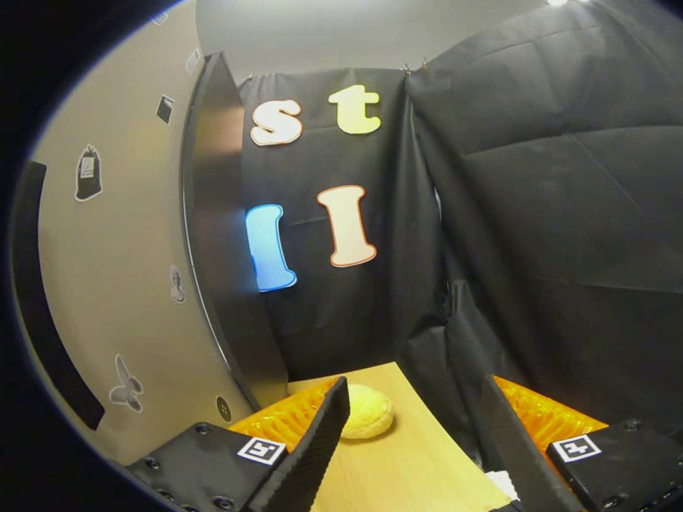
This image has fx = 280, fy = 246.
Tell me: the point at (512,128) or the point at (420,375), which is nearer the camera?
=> point at (512,128)
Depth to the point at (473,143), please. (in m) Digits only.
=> 0.647
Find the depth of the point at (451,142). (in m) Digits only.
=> 0.734
